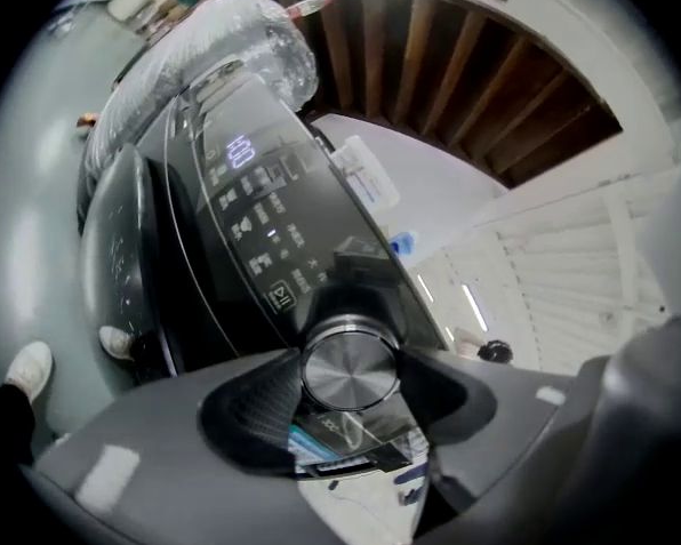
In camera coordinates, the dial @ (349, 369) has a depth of 9.8 centimeters.
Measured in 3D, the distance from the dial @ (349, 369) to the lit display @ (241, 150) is 18.0 centimeters.
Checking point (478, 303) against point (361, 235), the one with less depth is point (361, 235).
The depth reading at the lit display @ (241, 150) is 11.0 centimeters.
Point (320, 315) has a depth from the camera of 11.0 centimeters.
